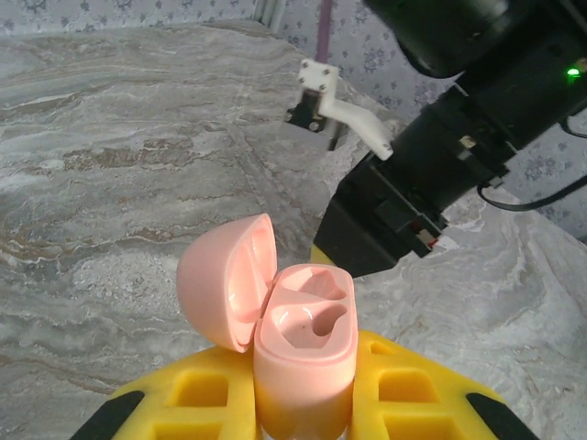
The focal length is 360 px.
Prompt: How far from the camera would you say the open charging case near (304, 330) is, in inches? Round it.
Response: Looks like 3 in.

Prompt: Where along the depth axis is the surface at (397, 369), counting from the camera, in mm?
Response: 70 mm from the camera.

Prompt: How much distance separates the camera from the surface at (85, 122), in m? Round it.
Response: 0.34 m from the camera.

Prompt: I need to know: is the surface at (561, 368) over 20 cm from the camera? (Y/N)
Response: Y

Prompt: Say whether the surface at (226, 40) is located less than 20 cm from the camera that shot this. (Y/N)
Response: N

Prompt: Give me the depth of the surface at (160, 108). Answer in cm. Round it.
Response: The depth is 40 cm.

